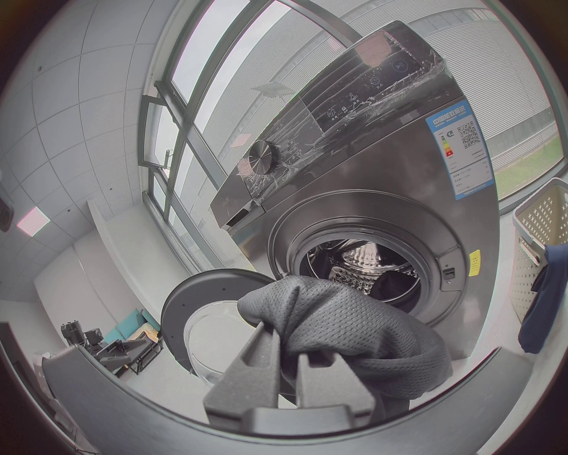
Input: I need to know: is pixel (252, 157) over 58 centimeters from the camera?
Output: no
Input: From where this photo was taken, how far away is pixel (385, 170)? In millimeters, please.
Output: I'd estimate 171 millimeters.
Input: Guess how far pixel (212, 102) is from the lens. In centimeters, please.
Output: About 110.3 centimeters from the camera.
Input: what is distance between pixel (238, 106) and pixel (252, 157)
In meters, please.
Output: ~1.174 meters
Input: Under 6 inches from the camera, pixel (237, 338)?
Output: no
